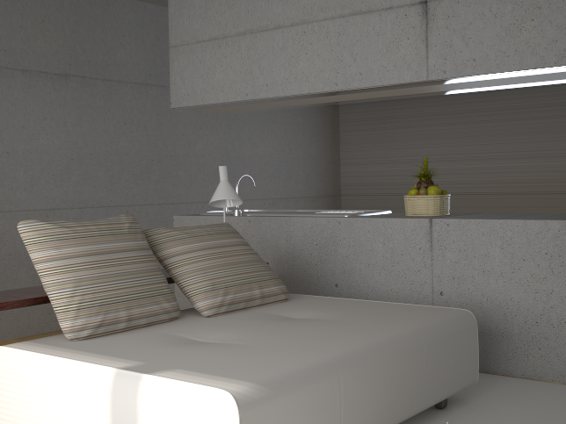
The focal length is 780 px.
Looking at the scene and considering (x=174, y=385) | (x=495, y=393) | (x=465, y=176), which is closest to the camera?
(x=174, y=385)

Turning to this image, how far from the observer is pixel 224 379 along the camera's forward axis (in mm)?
3046

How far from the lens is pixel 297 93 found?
600 cm

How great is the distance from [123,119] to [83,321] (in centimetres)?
402

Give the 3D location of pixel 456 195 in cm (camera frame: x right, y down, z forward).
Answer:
(215, -21, 964)

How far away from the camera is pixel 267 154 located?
9379mm

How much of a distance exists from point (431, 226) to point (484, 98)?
14.7ft

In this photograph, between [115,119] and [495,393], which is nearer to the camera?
[495,393]

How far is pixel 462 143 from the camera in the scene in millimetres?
9563

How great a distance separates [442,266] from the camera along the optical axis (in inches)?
210

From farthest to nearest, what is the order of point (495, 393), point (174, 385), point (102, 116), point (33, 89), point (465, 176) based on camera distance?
point (465, 176), point (102, 116), point (33, 89), point (495, 393), point (174, 385)

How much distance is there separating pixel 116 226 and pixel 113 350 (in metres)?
0.95

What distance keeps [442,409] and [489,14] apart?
2520 mm

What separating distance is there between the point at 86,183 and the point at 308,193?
3.58 metres

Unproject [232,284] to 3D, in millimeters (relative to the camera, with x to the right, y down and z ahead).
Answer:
(-301, 433, 4638)

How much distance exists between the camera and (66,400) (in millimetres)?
3422

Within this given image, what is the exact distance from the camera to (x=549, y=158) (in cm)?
892

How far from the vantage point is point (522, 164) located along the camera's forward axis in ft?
29.9

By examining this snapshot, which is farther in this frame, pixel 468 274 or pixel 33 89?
pixel 33 89

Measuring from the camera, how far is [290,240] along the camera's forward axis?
20.0 ft

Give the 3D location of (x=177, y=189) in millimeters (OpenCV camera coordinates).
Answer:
(-1115, -242, 8163)

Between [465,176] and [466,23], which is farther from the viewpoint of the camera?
[465,176]

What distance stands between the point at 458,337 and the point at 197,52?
353cm
